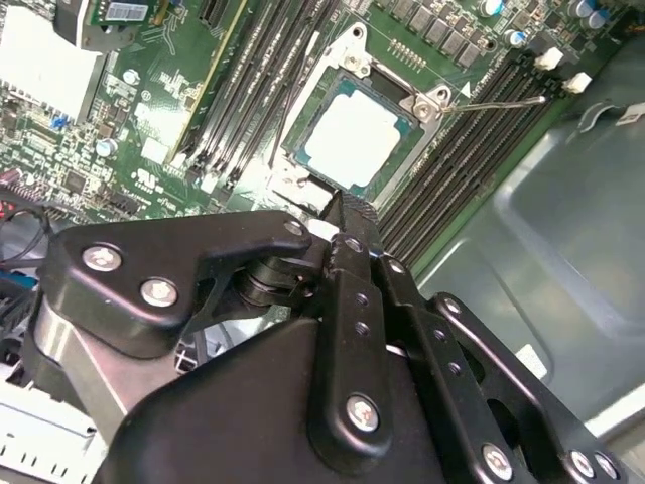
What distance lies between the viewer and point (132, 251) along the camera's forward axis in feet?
0.252

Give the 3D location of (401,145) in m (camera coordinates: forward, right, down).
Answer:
(0.232, 0.047, -0.054)

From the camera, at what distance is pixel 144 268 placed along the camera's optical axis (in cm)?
7.4

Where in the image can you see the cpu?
(355,139)

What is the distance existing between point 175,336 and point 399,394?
46mm

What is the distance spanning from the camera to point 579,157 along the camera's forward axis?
8.04 inches

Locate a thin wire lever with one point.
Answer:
(495, 105)

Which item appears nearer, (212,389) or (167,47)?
(212,389)

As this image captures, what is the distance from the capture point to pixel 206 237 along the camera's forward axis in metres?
0.093

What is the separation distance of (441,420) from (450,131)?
189 mm

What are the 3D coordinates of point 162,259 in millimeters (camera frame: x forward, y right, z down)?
(79, -31, 4)

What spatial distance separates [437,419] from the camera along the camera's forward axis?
77 millimetres

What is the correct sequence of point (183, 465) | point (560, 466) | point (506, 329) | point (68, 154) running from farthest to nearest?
1. point (68, 154)
2. point (506, 329)
3. point (560, 466)
4. point (183, 465)

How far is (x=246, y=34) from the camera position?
0.205m

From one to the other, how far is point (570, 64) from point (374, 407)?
0.694 ft

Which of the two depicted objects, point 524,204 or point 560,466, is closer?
point 560,466

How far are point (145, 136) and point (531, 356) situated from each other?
233 millimetres

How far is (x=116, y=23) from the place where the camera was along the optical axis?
16.3cm

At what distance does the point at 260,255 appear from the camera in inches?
4.13
